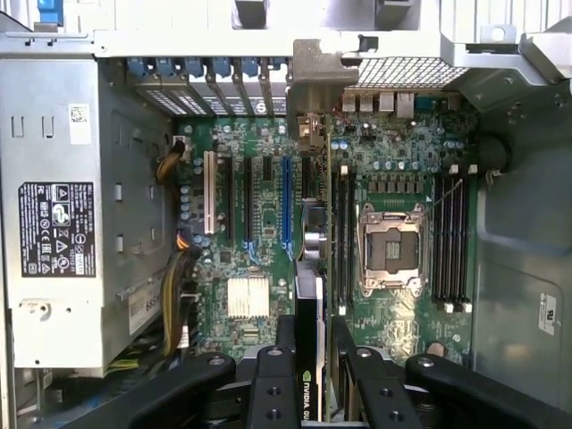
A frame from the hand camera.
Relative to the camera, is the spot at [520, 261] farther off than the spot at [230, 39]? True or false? True.
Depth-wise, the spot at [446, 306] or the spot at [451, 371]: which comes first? The spot at [451, 371] is nearer the lens.
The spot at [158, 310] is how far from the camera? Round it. Roughly 14 inches from the viewpoint.
